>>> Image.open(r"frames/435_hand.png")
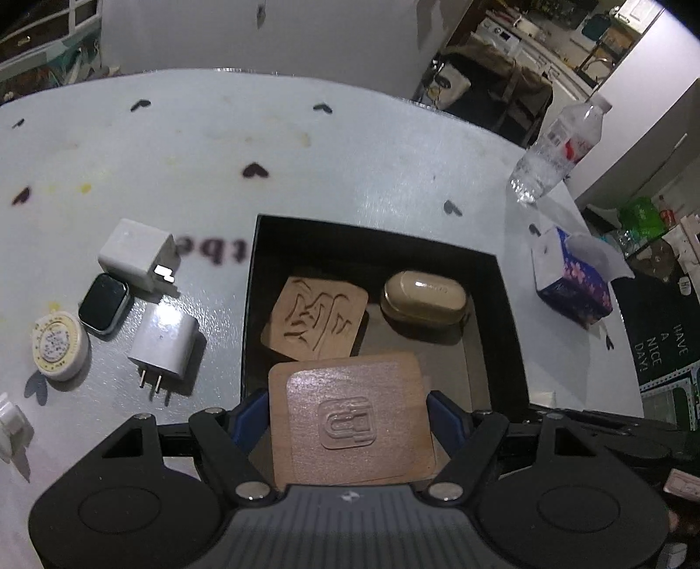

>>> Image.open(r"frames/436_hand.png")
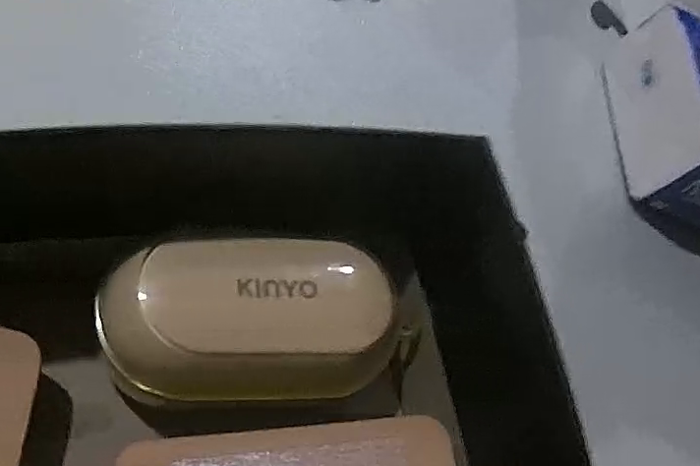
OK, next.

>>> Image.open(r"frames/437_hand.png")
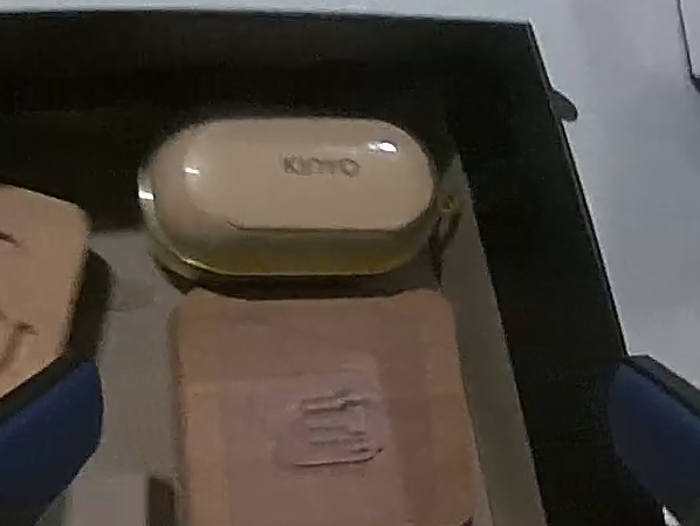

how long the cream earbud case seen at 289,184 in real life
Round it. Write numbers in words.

seven centimetres

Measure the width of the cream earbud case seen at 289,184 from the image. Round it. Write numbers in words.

four centimetres

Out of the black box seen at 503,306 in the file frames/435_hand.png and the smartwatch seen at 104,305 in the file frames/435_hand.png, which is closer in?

the smartwatch

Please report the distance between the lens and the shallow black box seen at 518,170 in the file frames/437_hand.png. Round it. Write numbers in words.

twenty-one centimetres

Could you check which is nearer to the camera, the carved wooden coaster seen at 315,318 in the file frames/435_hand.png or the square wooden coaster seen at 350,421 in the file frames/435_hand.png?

the square wooden coaster

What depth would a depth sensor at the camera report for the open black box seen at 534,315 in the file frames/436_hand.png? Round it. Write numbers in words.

sixteen centimetres

